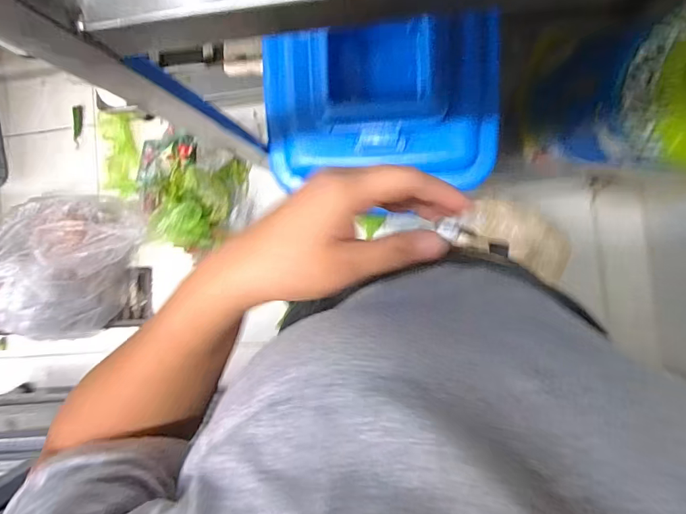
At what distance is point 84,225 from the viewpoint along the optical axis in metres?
1.343

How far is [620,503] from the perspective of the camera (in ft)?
0.535

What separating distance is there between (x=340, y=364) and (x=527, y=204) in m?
1.188

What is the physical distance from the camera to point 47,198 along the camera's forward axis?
1.392m

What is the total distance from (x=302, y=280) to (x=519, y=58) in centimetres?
105.3

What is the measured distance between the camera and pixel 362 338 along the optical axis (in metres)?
0.209

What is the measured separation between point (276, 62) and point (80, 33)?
39.2 cm

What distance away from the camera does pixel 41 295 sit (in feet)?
4.412

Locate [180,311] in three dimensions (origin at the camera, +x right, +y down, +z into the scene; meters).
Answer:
(-0.101, 0.033, 0.271)

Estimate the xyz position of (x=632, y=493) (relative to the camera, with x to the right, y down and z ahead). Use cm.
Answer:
(10.0, 8.1, 16.3)

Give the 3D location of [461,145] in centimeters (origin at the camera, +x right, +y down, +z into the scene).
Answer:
(15.9, -15.1, 58.1)

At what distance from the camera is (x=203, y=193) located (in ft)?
4.513

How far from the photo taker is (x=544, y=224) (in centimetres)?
121.7

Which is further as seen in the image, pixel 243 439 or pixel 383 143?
pixel 383 143

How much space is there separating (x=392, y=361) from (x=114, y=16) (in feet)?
0.788

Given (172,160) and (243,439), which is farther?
(172,160)

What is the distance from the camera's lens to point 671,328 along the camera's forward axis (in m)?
1.277

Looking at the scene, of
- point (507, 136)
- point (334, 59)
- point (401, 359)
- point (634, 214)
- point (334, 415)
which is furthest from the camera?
point (634, 214)

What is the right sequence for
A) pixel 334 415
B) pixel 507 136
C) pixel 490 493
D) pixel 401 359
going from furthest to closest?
1. pixel 507 136
2. pixel 401 359
3. pixel 334 415
4. pixel 490 493

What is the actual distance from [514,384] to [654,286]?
4.586ft

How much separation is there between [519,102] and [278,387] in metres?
1.110

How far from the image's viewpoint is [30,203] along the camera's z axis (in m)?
1.390

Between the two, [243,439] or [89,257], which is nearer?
[243,439]
